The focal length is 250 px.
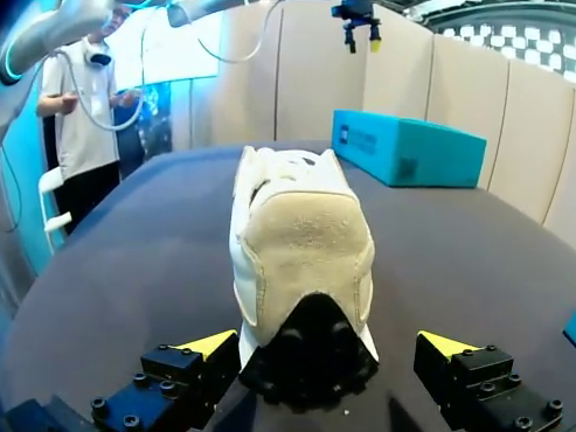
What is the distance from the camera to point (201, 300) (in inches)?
7.92

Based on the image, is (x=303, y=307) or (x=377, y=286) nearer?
(x=303, y=307)

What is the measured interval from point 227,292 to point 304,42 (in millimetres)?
1982

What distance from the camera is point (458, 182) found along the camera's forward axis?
496mm

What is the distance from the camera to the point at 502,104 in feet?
4.971

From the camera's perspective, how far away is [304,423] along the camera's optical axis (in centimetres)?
10.5

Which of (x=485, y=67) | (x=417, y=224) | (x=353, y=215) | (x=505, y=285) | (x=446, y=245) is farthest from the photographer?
(x=485, y=67)

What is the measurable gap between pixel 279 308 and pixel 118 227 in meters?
0.373

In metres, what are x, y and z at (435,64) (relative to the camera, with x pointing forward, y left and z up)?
(1.722, -1.302, 1.523)

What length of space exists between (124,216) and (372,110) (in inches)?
73.24

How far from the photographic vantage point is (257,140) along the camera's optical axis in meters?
1.951

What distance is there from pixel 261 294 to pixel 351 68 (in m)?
1.981

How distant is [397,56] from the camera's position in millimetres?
1605

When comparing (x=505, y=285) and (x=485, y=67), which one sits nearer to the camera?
(x=505, y=285)

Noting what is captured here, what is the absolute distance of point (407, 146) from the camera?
1.425 feet

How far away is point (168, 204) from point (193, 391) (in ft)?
1.292

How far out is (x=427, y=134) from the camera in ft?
1.402

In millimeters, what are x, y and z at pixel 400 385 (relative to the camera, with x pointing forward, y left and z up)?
(119, -70, -110)

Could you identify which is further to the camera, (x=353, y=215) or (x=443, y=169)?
(x=443, y=169)

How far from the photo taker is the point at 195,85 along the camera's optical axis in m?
1.764

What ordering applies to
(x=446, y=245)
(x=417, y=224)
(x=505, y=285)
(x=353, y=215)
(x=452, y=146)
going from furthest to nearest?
(x=452, y=146) > (x=417, y=224) > (x=446, y=245) > (x=505, y=285) > (x=353, y=215)

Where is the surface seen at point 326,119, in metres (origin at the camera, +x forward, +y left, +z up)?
(1.828, -0.279, 0.768)

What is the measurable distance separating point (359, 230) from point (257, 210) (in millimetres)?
41
